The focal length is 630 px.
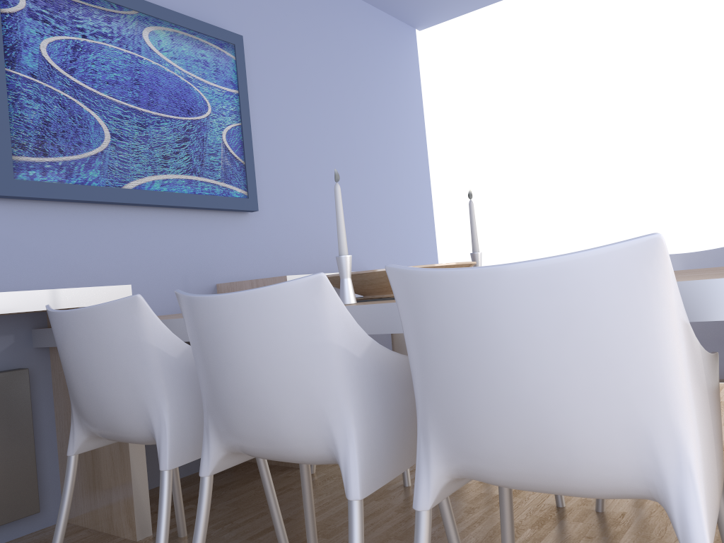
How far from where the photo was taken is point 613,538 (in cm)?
174

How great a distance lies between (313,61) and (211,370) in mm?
2855

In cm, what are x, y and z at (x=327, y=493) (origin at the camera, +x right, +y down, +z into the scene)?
(-13, 83, 235)

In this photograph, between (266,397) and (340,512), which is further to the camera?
(340,512)

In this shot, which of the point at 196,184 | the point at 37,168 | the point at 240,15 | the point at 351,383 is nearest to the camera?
the point at 351,383

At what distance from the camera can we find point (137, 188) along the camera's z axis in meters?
2.62

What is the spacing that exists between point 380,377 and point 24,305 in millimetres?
1177

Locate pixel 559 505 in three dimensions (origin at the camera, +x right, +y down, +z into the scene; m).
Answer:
(0.63, 0.75, 2.00)

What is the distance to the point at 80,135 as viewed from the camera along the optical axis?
244cm

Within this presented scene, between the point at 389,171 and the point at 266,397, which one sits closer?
the point at 266,397

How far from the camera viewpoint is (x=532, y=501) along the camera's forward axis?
207 centimetres

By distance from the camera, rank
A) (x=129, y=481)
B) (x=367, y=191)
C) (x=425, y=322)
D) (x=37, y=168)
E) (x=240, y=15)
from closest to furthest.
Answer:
(x=425, y=322) → (x=129, y=481) → (x=37, y=168) → (x=240, y=15) → (x=367, y=191)

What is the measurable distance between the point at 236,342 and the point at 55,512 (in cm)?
157

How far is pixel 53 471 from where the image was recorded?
2.31 m

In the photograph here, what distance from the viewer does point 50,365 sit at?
2334mm

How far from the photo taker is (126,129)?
261 centimetres

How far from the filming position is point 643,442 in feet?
2.83

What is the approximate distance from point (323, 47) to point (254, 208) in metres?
1.31

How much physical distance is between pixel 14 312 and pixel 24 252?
57 cm

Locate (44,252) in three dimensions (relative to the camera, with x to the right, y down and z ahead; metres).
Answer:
(-1.19, -0.07, 2.36)

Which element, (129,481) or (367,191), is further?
(367,191)

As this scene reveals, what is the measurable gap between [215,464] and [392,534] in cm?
75

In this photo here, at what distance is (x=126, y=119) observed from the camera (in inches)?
103
